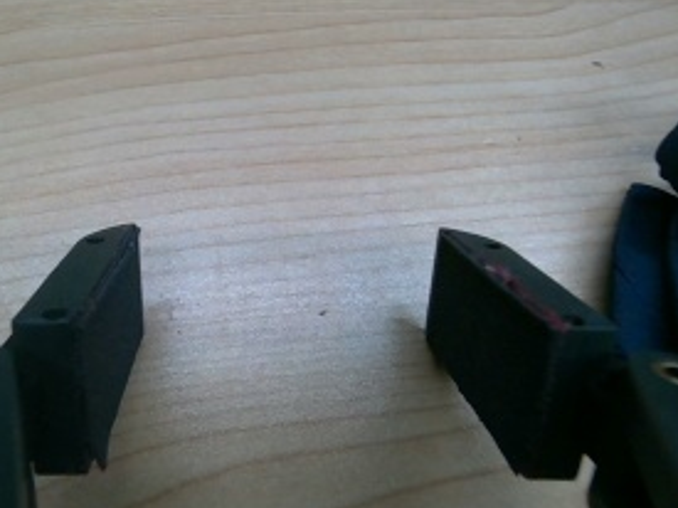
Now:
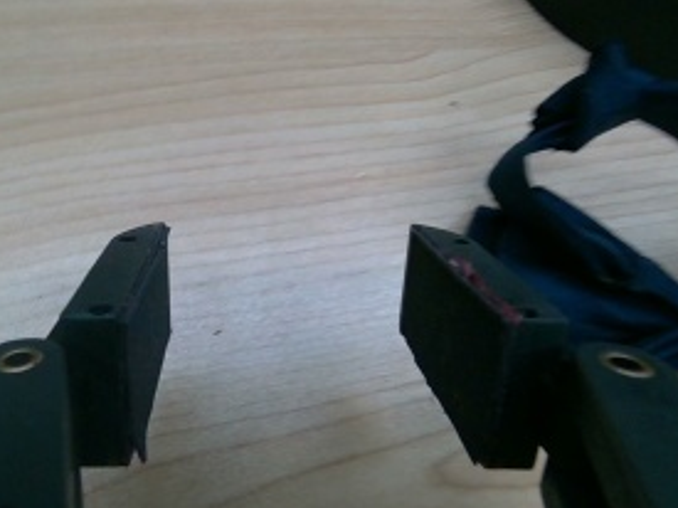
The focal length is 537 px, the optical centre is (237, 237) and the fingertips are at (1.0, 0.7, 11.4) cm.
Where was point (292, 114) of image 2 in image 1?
[406, 70]
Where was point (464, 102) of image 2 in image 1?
[611, 62]
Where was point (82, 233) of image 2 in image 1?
[168, 191]
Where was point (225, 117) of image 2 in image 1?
[330, 70]
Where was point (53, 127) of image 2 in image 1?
[137, 73]
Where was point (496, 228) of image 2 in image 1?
[663, 210]
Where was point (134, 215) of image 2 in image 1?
[227, 174]
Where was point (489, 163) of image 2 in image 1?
[646, 134]
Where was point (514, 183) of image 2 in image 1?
out of view
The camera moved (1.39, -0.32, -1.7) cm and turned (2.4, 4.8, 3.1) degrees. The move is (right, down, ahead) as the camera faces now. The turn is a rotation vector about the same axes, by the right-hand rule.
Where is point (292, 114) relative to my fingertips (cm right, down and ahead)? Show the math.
Match in image 1: (406, 70)
Lens distortion: small
With the camera's turn undone = (406, 70) rotated by (-2.4, -4.8, -3.1) degrees = (348, 90)
Shift in x = 348 - 292 = 56 px
Pixels from centre = 348 - 237 = 111 px
Depth = (focal length * move right - pixels from centre * move ahead) / shift = (537 * 1.39 - 111 * (-1.7)) / 56 = (746.43 - (-188.7)) / 56 = 935.13 / 56 = 16.7 cm
Right of the camera = (x - centre x) * depth / focal length = (292 - 237) * 16.7 / 537 = 1.7 cm
Down from the camera = (y - centre y) * depth / focal length = (114 - 237) * 16.7 / 537 = -3.8 cm
From the fingertips = (right, down, depth) - fingertips = (1.7, -3.8, 16.7) - (1.0, 0.7, 11.4) = (0.7, -4.5, 5.3) cm
Between the fingers? no
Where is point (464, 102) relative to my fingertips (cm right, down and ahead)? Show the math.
Match in image 1: (611, 62)
Lens distortion: small
With the camera's turn undone = (611, 62) rotated by (-2.4, -4.8, -3.1) degrees = (535, 77)
Shift in x = 535 - 464 = 71 px
Pixels from centre = 535 - 237 = 298 px
Depth = (focal length * move right - pixels from centre * move ahead) / shift = (537 * 1.39 - 298 * (-1.7)) / 71 = (746.43 - (-506.6)) / 71 = 1253.03 / 71 = 17.6 cm
Right of the camera = (x - centre x) * depth / focal length = (464 - 237) * 17.6 / 537 = 7.4 cm
Down from the camera = (y - centre y) * depth / focal length = (102 - 237) * 17.6 / 537 = -4.4 cm
From the fingertips = (right, down, depth) - fingertips = (7.4, -4.4, 17.6) - (1.0, 0.7, 11.4) = (6.4, -5.1, 6.2) cm
Between the fingers? no
